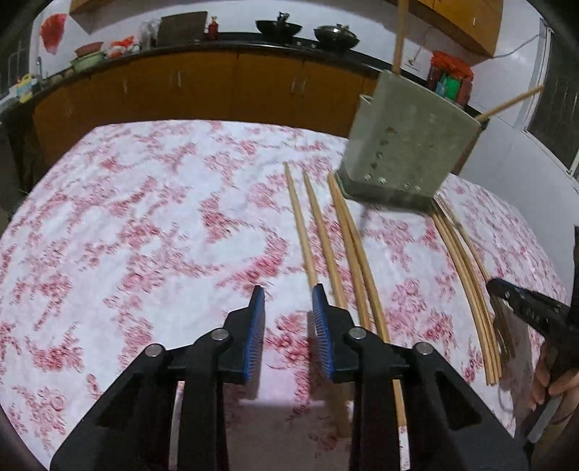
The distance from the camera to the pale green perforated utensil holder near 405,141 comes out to nineteen centimetres.
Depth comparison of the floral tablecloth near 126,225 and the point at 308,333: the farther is the floral tablecloth near 126,225.
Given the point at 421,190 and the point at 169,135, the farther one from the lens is the point at 169,135.
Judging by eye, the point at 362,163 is twenty-one centimetres from the camera.
